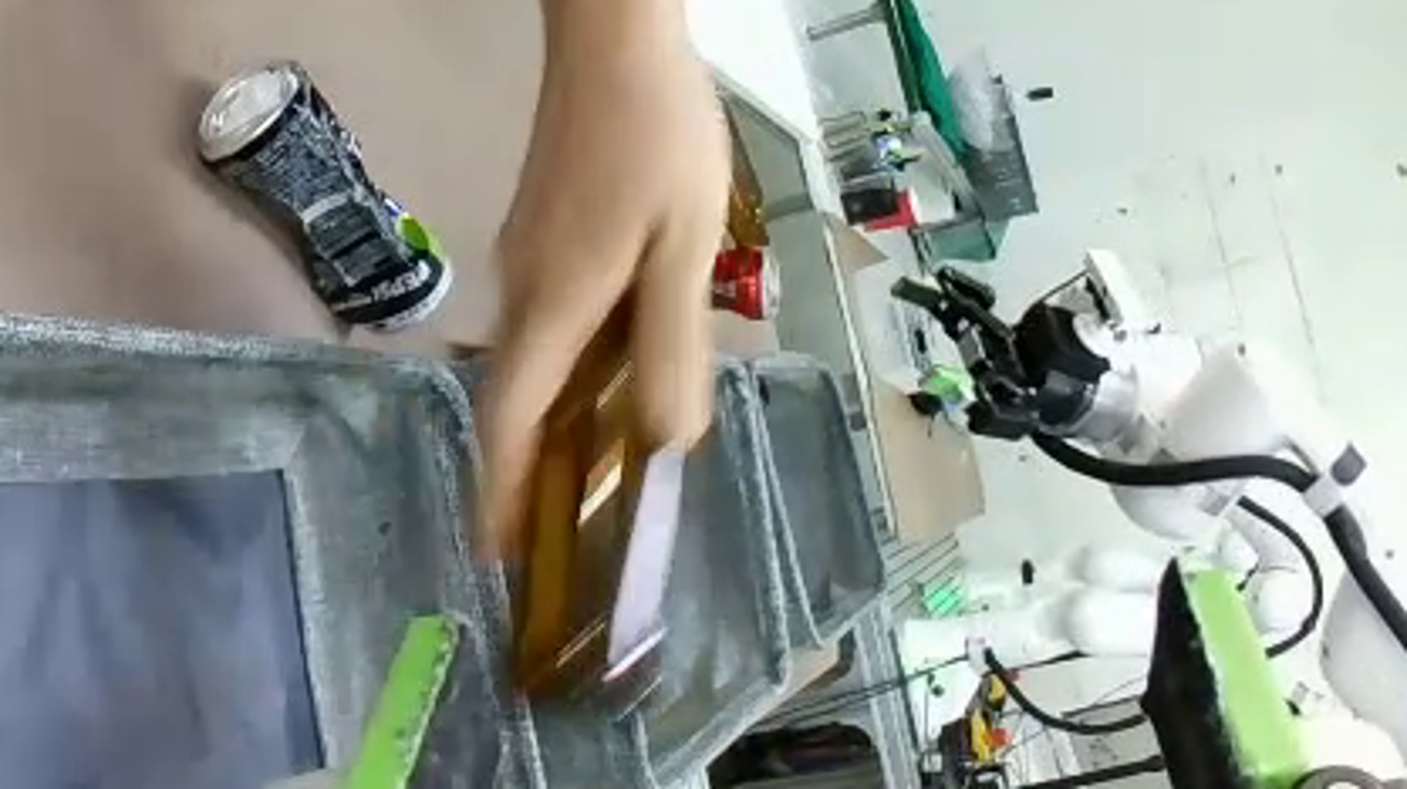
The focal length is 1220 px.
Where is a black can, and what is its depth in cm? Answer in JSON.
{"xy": [325, 187], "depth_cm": 51.4}
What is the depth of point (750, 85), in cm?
152.7
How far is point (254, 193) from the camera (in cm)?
53.4
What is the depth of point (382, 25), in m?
0.685
